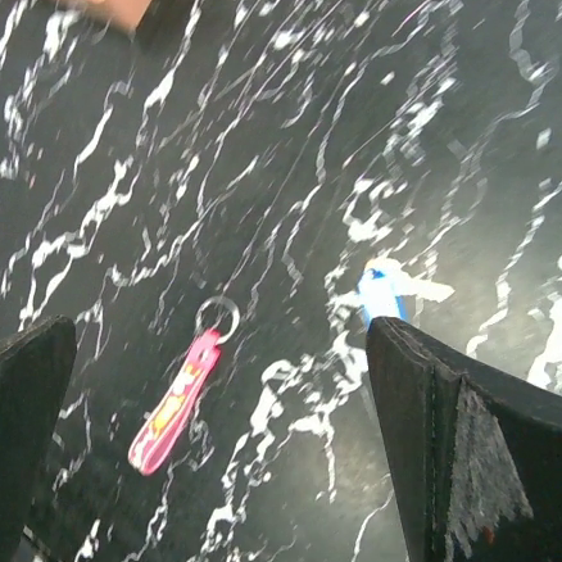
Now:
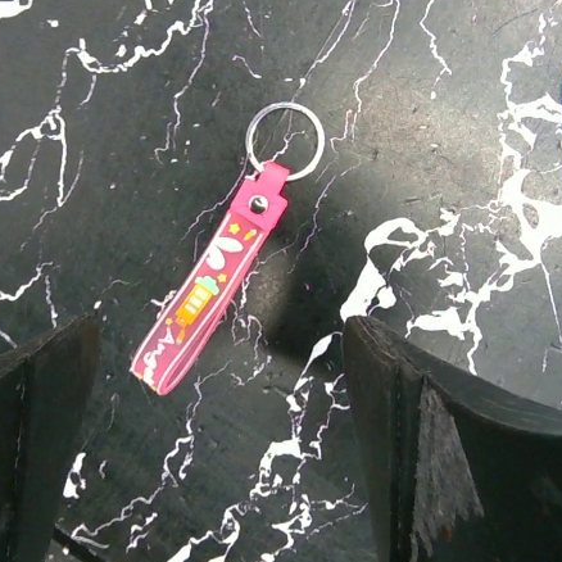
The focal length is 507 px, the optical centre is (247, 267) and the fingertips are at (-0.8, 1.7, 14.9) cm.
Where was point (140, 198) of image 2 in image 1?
[140, 352]
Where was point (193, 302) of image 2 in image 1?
[165, 412]
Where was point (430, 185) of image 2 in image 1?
[295, 342]
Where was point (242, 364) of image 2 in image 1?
[196, 455]
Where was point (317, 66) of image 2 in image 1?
[233, 279]
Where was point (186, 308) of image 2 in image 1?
[162, 416]
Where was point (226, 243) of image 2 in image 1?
[185, 376]
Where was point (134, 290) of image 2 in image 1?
[135, 408]
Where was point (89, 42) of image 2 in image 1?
[117, 269]
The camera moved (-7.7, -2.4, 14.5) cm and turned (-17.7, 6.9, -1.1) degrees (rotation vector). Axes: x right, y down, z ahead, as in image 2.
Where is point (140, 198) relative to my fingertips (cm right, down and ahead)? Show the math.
Match in image 1: (140, 352)
Lens distortion: small
Corrected for the turn = (140, 352) rotated by (17.7, -6.9, 1.1) degrees = (74, 191)
Parallax in x = 74 - 140 = -66 px
Pixels from centre = 74 - 247 = -173 px
Depth = (focal length · move right - pixels from centre · move ahead) / parallax = (507 · (-7.7) - (-173) · 14.5) / (-66) = (-3903.9 - (-2508.5)) / (-66) = -1395.4 / (-66) = 21.1 cm
Right of the camera = (x - centre x) · depth / focal length = (140 - 247) · 21.1 / 507 = -4.5 cm
Down from the camera = (y - centre y) · depth / focal length = (198 - 267) · 21.1 / 507 = -2.9 cm
From the fingertips = (right, down, depth) - fingertips = (-4.5, -2.9, 21.1) - (-0.8, 1.7, 14.9) = (-3.7, -4.6, 6.2) cm
Between the fingers? no
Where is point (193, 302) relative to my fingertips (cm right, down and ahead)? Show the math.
Match in image 1: (165, 412)
Lens distortion: small
Corrected for the turn = (165, 412) rotated by (17.7, -6.9, 1.1) degrees = (104, 251)
Parallax in x = 104 - 193 = -89 px
Pixels from centre = 104 - 247 = -143 px
Depth = (focal length · move right - pixels from centre · move ahead) / parallax = (507 · (-7.7) - (-143) · 14.5) / (-89) = (-3903.9 - (-2073.5)) / (-89) = -1830.4 / (-89) = 20.6 cm
Right of the camera = (x - centre x) · depth / focal length = (193 - 247) · 20.6 / 507 = -2.2 cm
Down from the camera = (y - centre y) · depth / focal length = (302 - 267) · 20.6 / 507 = 1.4 cm
From the fingertips = (right, down, depth) - fingertips = (-2.2, 1.4, 20.6) - (-0.8, 1.7, 14.9) = (-1.4, -0.3, 5.7) cm
Between the fingers? no
